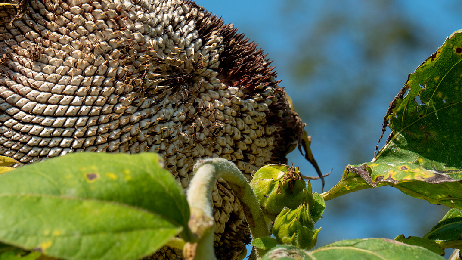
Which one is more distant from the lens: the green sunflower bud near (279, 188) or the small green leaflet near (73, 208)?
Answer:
the green sunflower bud
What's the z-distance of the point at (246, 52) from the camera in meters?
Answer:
0.561 m
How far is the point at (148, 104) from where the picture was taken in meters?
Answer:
0.503 m
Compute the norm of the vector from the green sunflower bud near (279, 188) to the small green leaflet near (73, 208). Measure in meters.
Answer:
0.167 m
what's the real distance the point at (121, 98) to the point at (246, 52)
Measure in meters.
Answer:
0.106 m
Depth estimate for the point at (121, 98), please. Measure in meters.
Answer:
0.497 m
